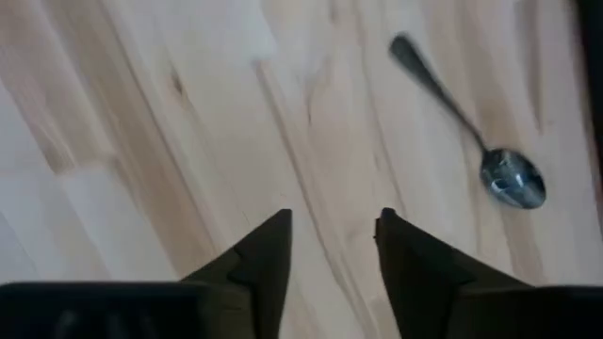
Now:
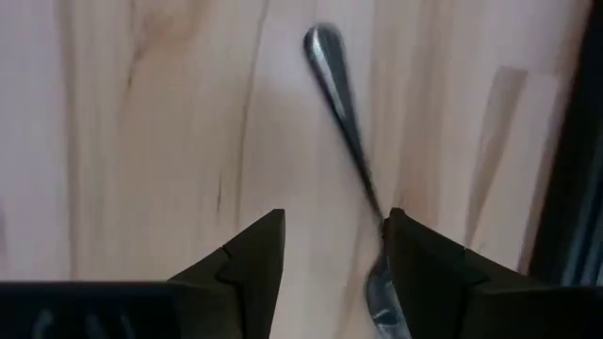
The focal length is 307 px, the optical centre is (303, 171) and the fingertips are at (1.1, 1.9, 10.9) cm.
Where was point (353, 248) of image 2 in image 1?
[463, 154]
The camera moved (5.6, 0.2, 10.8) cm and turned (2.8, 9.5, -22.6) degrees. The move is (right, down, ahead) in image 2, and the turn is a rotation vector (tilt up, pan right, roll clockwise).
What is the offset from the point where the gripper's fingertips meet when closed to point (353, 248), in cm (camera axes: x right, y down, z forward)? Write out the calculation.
Match in image 1: (463, 154)
Lens distortion: small
Corrected for the turn = (463, 154) rotated by (-2.8, -9.5, 22.6) degrees = (396, 219)
Disparity in x = 396 - 353 = 43 px
Pixels from centre = 396 - 303 = 93 px
Depth = (focal length * move right - pixels from centre * move ahead) / disparity = (307 * 5.6 - 93 * 10.8) / 43 = (1719.2 - 1004.4) / 43 = 714.8 / 43 = 16.6 cm
Right of the camera = (x - centre x) * depth / focal length = (353 - 303) * 16.6 / 307 = 2.7 cm
Down from the camera = (y - centre y) * depth / focal length = (248 - 171) * 16.6 / 307 = 4.2 cm
From the fingertips = (right, down, depth) - fingertips = (2.7, 4.2, 16.6) - (1.1, 1.9, 10.9) = (1.6, 2.3, 5.7) cm
Is that point where the fingertips would close? no
